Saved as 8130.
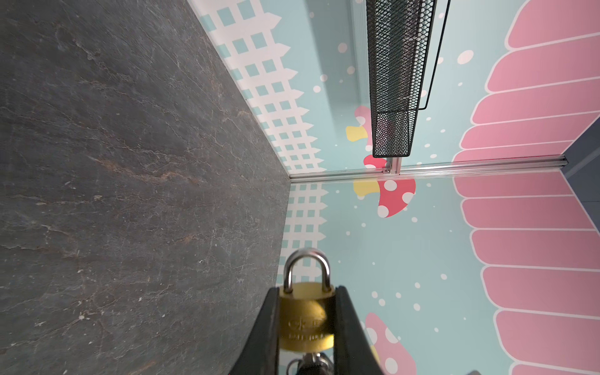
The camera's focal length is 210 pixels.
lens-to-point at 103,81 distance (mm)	267
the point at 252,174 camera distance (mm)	610
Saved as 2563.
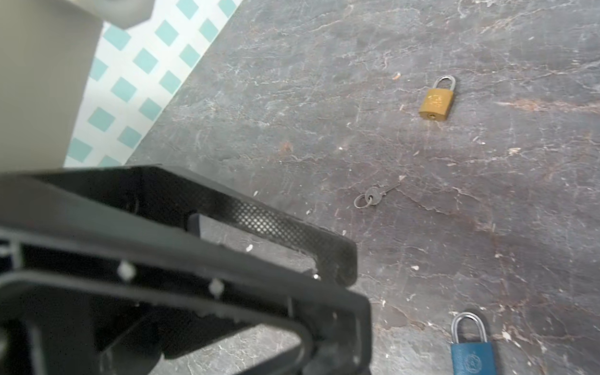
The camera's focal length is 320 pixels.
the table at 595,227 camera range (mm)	177
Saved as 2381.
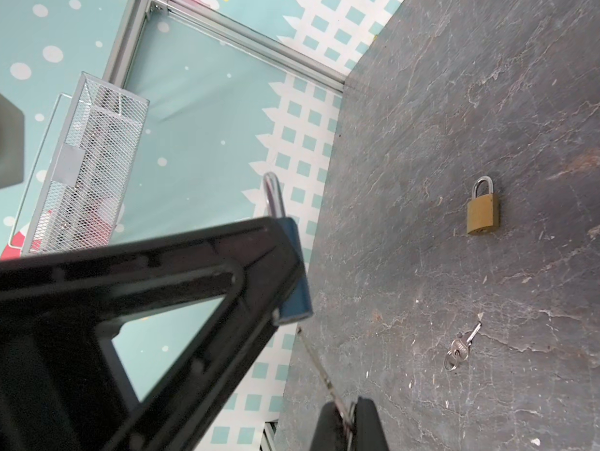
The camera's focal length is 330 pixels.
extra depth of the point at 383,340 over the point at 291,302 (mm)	241
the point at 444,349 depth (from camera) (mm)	240
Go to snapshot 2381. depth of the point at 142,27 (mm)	691
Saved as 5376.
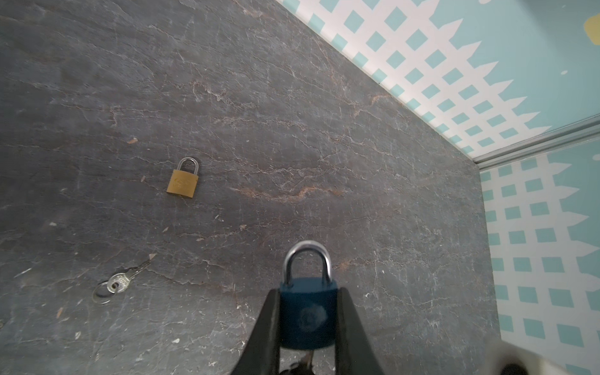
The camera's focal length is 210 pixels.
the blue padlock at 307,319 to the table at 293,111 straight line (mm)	301
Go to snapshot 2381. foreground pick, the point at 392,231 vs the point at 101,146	point at 392,231
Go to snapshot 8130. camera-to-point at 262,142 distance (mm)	672
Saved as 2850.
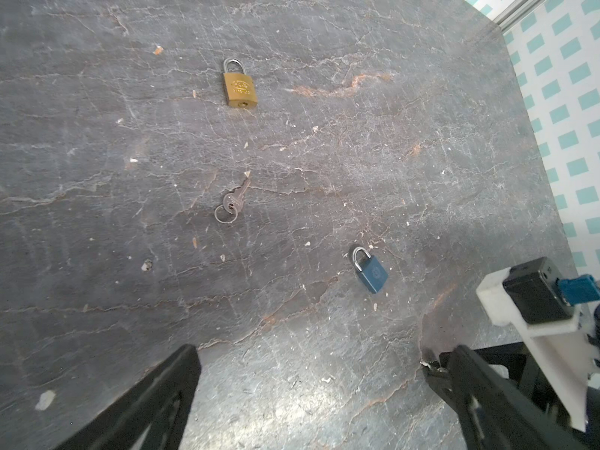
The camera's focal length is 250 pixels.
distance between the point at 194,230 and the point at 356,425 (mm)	195
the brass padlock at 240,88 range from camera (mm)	217
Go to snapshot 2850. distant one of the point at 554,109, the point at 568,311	point at 554,109
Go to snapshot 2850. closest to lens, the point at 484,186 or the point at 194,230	point at 194,230
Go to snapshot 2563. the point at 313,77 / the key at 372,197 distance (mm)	187
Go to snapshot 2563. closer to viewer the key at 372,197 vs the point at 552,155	point at 552,155
